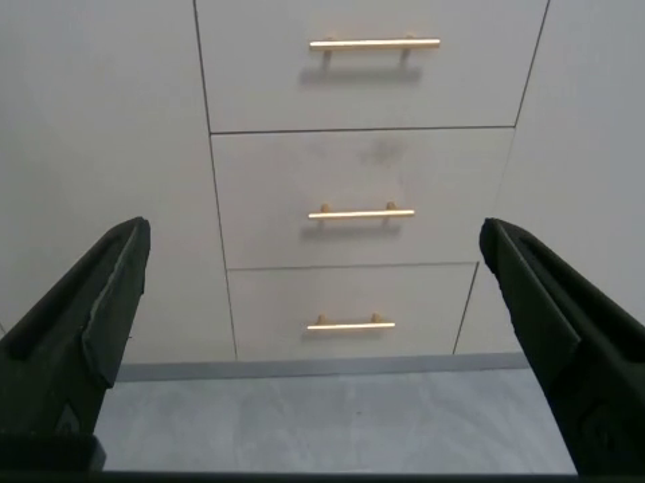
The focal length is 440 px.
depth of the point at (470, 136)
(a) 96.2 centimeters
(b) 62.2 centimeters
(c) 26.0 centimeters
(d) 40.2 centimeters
(b)
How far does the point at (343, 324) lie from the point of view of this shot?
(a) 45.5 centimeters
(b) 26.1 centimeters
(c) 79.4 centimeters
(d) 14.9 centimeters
(c)
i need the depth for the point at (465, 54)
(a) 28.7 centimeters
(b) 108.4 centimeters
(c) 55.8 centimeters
(c)
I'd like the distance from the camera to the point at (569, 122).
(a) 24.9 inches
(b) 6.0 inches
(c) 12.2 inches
(a)
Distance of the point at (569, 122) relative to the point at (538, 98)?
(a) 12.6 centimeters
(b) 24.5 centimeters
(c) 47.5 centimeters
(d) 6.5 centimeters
(d)
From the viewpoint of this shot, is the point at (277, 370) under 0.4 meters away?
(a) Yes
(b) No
(b)
